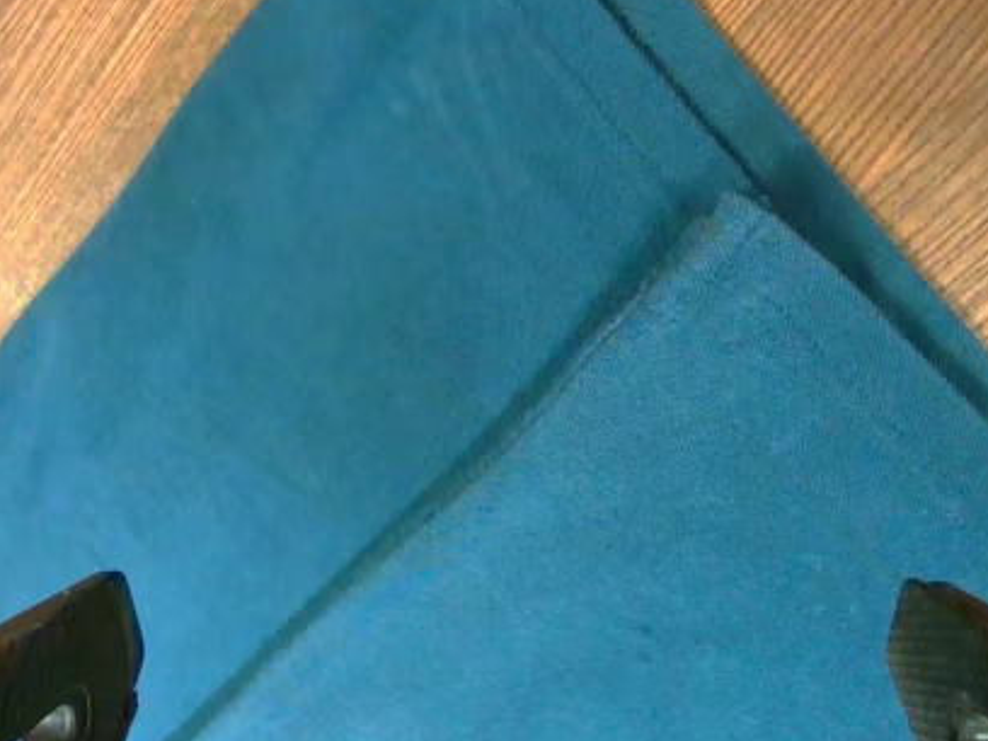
Input: sideways move needed to align with the blue fabric seen at column 473, row 115 (cm)? Answer in JSON. Use signs: + is left.
Output: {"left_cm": 1.8}
Input: In the approach direction, what's the distance between the fingertips and the blue fabric seen at column 473, row 115 (cm)? Answer in JSON.
Output: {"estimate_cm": 16.3}
Input: Vertically, in the tool's frame, how far is it from the tool tip's line to the blue fabric seen at column 473, row 115 (cm)? Answer in JSON. Count up as positive.
Output: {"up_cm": 3.2}
